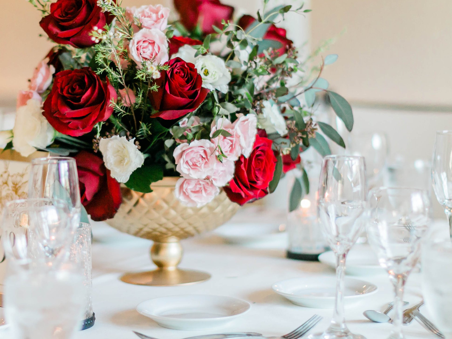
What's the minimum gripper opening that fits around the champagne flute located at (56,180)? 0.058 meters
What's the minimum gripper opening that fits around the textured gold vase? 0.185 meters
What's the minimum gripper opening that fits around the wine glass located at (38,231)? 0.083 meters
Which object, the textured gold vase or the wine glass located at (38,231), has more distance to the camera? The textured gold vase
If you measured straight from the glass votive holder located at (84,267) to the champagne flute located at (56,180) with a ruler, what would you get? 0.133 meters
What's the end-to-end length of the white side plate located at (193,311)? 0.143 meters
